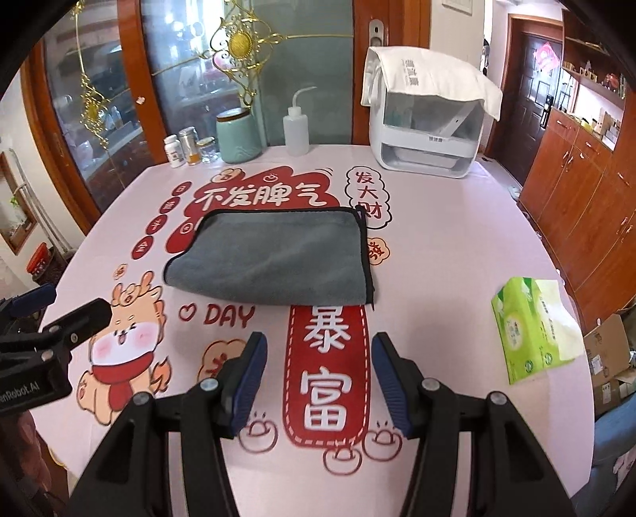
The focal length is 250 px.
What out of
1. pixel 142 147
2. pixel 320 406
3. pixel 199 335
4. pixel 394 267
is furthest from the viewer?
pixel 142 147

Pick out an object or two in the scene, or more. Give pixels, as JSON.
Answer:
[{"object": "green tissue pack", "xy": [533, 330]}]

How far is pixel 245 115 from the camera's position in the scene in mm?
493

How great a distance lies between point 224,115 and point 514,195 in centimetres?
253.3

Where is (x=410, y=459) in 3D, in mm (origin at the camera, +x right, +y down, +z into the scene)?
(97, 196, 188)

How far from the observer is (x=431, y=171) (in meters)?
0.507

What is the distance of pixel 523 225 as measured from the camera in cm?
40.3

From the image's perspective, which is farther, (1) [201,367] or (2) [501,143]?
(2) [501,143]

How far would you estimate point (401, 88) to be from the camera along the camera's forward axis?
331 mm

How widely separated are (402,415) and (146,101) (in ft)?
3.026

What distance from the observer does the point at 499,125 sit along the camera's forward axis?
6.423 feet

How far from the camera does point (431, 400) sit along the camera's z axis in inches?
2.70

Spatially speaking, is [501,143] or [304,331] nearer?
[304,331]

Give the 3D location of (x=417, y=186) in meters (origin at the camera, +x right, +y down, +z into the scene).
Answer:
(0.218, -0.191, 0.479)

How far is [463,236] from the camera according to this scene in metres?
0.381

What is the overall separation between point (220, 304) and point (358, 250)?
0.211 metres

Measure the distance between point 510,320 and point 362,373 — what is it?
20.8 cm

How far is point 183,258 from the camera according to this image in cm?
33.3
